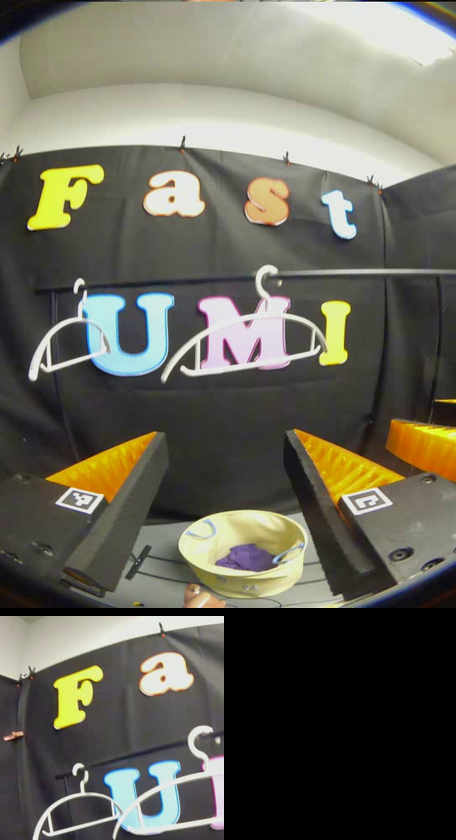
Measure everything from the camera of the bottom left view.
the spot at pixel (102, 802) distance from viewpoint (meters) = 1.0
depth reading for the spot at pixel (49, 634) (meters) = 1.7
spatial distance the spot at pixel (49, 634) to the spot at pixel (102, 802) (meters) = 1.5
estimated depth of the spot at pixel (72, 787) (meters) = 1.0
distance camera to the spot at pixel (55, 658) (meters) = 1.5
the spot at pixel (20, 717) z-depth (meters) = 1.3
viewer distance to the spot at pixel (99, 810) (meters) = 1.0
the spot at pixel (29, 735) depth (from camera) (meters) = 1.2
